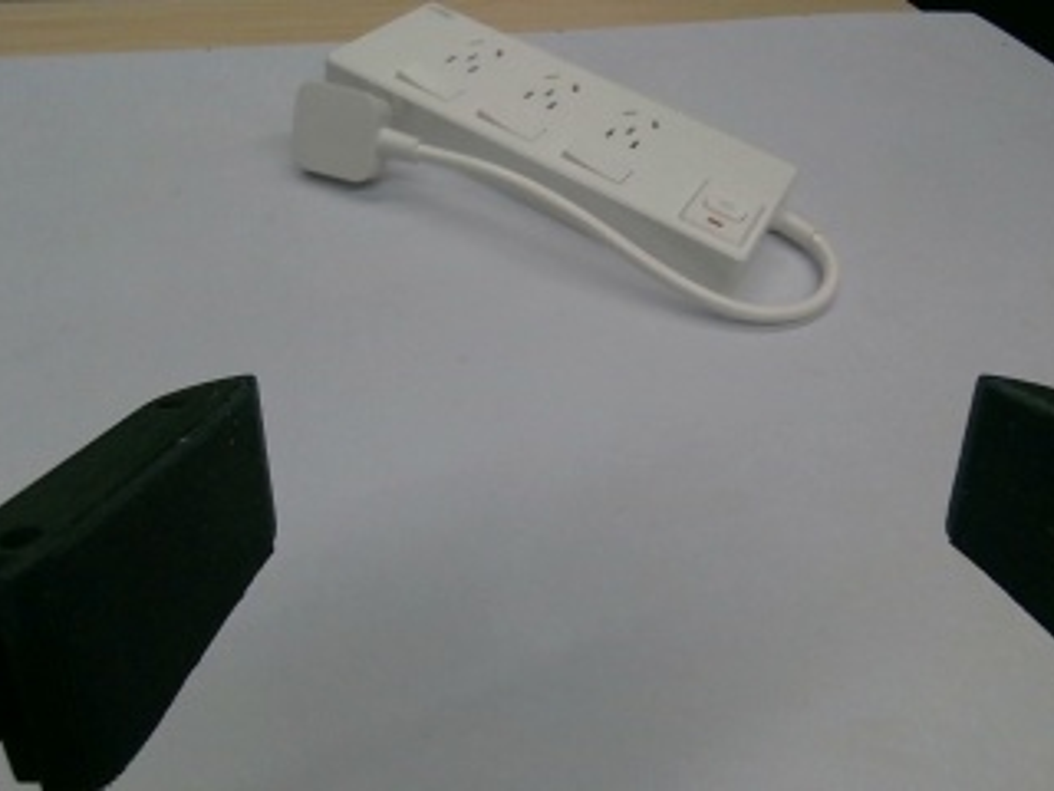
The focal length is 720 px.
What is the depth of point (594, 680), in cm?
19.9
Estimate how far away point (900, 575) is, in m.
0.24
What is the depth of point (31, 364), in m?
0.23
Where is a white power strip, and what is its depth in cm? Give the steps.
Pixel: (653, 179)
Edge pixels: (326, 70), (821, 242)
Span in the image = √((821 − 326)² + (242 − 70)²) = 524 px
Real span ≈ 24.3 cm
Distance from the camera = focal length × real span ÷ span in the image = 720 × 24.3 ÷ 524 = 33.4 cm
